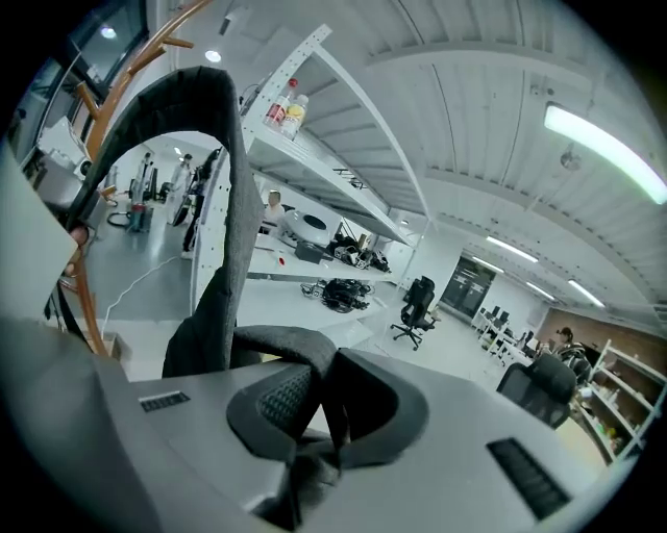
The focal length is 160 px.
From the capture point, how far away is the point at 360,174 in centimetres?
145.7

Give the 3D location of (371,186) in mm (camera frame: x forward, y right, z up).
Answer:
(1663, 440, 929)

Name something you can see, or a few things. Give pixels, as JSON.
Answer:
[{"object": "rack", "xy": [96, 141]}, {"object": "strap", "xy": [242, 198]}]

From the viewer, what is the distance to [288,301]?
3.926 ft

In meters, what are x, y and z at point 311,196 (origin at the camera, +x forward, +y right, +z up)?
(1.280, -0.189, 0.617)

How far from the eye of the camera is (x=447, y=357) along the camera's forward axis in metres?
2.597

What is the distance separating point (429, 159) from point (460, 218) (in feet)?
7.781

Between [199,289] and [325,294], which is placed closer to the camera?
[199,289]

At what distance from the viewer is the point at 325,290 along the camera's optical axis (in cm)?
151.8

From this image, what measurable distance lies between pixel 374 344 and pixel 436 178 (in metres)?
3.034

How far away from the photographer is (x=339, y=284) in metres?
1.555

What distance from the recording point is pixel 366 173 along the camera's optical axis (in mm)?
1375

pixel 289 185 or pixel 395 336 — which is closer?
pixel 289 185

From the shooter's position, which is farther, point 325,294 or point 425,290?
point 425,290

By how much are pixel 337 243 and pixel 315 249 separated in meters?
0.579

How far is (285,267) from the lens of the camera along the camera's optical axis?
0.659 m

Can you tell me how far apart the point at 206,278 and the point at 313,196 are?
3.543ft

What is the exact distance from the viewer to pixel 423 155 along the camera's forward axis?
2.017 metres
